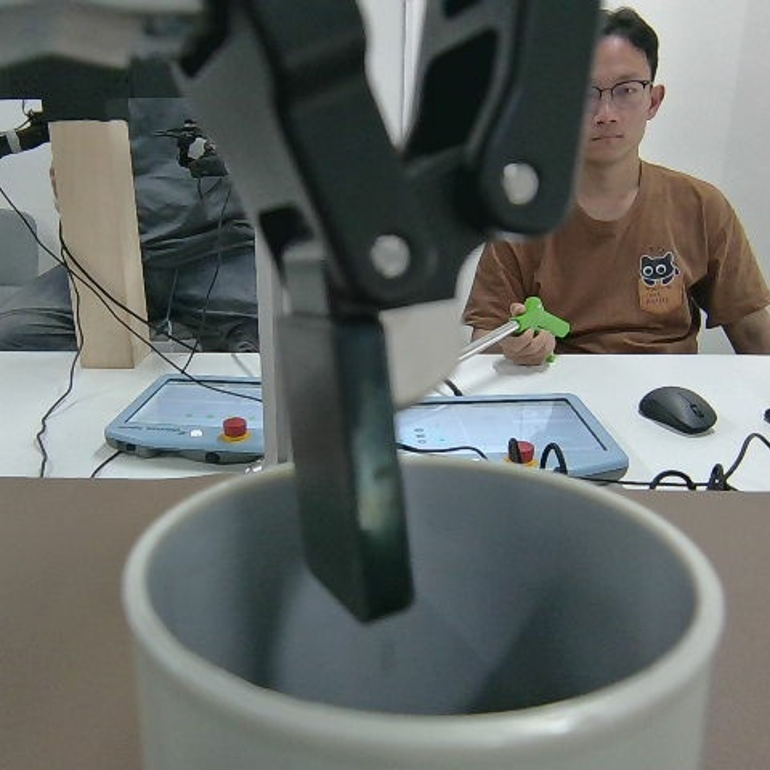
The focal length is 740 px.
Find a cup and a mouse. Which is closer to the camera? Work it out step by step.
Cup: pixel (552, 645), depth: about 13.9 cm
Mouse: pixel (677, 408), depth: about 98.5 cm
Compare the depths: 13.9 < 98.5
Answer: cup
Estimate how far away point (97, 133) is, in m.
1.134
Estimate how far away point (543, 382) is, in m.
1.158
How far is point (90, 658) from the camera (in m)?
0.431
